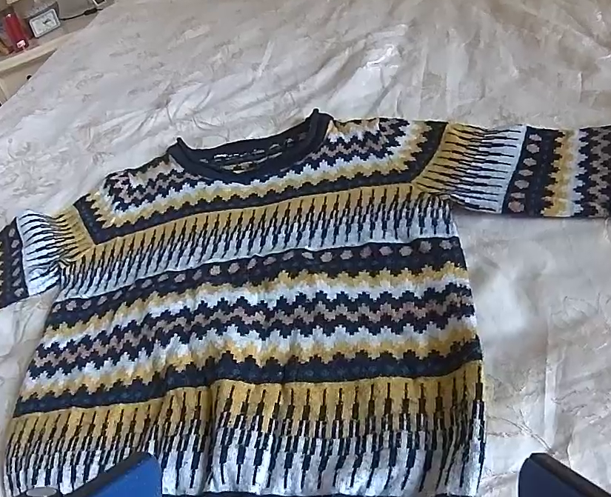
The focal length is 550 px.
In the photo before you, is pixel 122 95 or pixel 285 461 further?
pixel 122 95

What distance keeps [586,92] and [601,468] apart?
1.524ft

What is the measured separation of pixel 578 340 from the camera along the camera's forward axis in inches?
13.46

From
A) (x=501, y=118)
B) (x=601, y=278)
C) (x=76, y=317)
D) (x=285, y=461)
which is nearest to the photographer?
(x=285, y=461)

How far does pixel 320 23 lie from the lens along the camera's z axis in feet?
3.07

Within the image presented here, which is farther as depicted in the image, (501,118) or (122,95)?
(122,95)

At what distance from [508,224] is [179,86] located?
58.8 cm

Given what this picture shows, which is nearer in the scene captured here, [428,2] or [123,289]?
[123,289]

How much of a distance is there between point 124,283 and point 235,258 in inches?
4.53

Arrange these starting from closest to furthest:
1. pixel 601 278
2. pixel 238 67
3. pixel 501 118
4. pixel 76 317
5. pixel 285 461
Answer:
1. pixel 285 461
2. pixel 601 278
3. pixel 76 317
4. pixel 501 118
5. pixel 238 67

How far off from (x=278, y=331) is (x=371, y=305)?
0.07 m

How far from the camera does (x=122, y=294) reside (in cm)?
49.9

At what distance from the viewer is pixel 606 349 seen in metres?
0.33

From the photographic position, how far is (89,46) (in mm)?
1134

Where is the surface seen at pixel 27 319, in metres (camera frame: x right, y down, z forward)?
(-0.286, 0.063, 0.510)

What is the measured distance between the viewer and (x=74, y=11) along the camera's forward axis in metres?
1.87

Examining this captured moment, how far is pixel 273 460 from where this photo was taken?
0.33 m

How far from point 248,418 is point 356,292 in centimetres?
13.3

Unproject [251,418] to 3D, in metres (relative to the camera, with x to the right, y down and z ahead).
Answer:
(-0.037, 0.113, 0.354)

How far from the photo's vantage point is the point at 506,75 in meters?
0.66

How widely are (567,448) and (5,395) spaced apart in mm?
461

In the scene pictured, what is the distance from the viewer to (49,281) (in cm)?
54.2

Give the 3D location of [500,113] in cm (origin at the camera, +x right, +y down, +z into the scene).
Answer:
(21.4, -15.6, 57.8)
